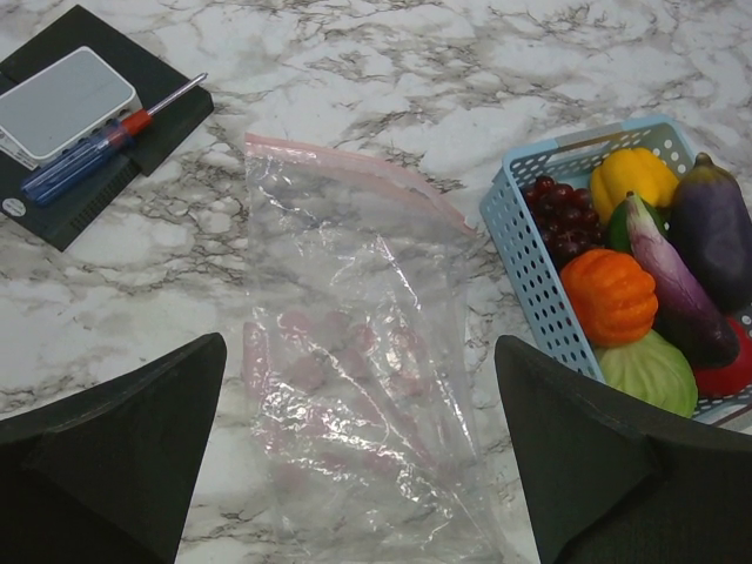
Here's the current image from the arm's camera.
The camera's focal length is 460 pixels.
My fingers vs the orange pumpkin: how far apart, left to right, in mm?
=> right 187
Looking at this frame, how far are the fingertips from the light-blue slotted basket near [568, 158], in mm? Leave out the unit.
=> 400
I need the distance from the fingertips to the purple eggplant near [693, 323]. In mm, please. Leave out the unit.
=> 358
If you want to line up with the bag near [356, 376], is it a left or a right move?
=> left
The orange pumpkin: still ahead of the fingertips after they advance 210 mm in the direction they face?
=> No
